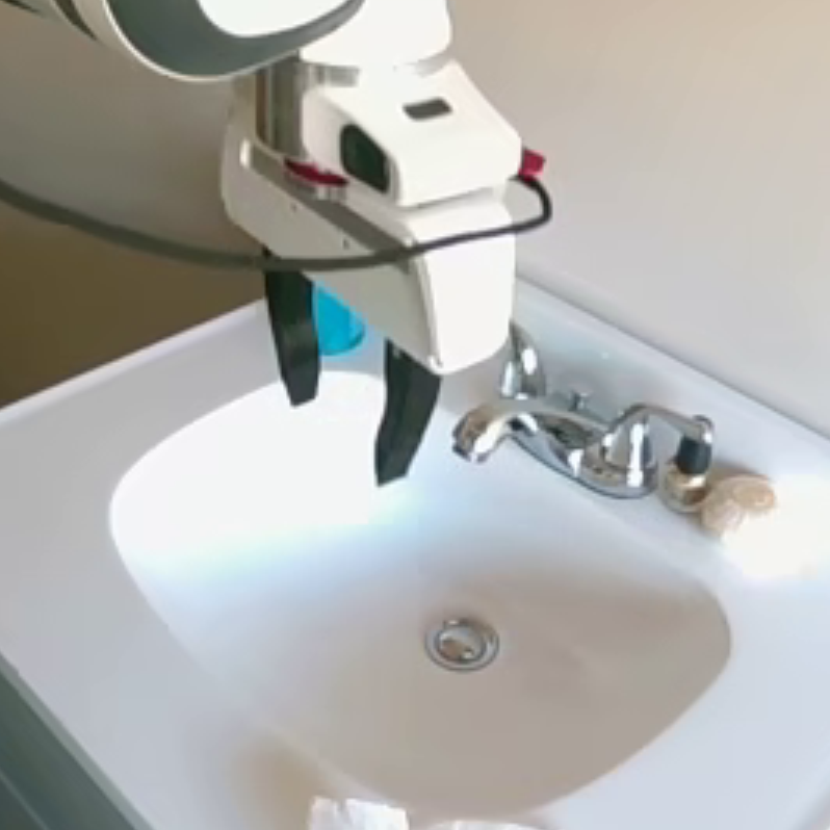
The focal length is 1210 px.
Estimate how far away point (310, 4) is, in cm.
44.1
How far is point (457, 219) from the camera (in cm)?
50.2
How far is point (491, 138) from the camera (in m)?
0.506
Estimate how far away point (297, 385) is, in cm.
66.7
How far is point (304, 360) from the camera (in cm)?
66.2
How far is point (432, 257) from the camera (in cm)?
49.6
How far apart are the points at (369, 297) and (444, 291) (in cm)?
6.2
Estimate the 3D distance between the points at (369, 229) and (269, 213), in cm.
8.9
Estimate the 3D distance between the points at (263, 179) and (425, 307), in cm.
14.3
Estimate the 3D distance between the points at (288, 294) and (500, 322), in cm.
15.2
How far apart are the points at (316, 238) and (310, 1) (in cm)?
15.7
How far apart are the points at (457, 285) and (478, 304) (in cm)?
1.6
